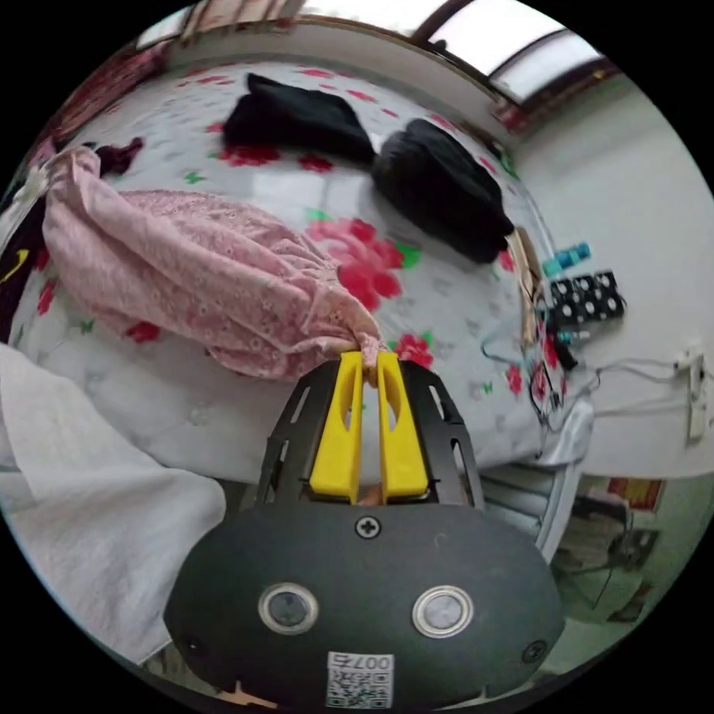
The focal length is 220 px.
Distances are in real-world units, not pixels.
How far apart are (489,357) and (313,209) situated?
1.829ft

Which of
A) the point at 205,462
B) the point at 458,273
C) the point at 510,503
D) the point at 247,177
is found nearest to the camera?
the point at 205,462

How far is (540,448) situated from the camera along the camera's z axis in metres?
0.59

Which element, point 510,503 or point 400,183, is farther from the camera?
point 510,503

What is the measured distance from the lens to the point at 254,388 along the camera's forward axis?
0.987 ft

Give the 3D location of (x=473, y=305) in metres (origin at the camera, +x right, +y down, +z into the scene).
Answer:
(0.307, -0.136, 0.520)

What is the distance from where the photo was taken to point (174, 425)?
0.811ft

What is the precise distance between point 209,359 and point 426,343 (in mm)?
401

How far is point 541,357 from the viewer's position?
0.65 meters

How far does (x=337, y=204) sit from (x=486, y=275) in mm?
480

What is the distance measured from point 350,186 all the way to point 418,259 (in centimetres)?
25.9

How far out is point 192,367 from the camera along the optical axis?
0.899 ft

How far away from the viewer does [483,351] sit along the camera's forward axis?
508 millimetres

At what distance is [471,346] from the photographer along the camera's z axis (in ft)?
1.61

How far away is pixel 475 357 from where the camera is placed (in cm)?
49.0

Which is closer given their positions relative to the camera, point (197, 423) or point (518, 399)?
point (197, 423)

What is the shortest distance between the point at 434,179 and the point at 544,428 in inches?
34.52

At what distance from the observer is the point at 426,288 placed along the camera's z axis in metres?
0.47

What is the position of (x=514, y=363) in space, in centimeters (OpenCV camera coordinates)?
(47.7, 2.0, 55.9)

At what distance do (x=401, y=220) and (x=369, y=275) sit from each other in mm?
213

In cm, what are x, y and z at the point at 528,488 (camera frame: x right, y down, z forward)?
(86.6, 66.1, 76.4)

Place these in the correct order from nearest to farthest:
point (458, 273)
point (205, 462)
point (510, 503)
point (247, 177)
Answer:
point (205, 462) → point (247, 177) → point (458, 273) → point (510, 503)

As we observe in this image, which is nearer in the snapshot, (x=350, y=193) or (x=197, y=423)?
(x=197, y=423)
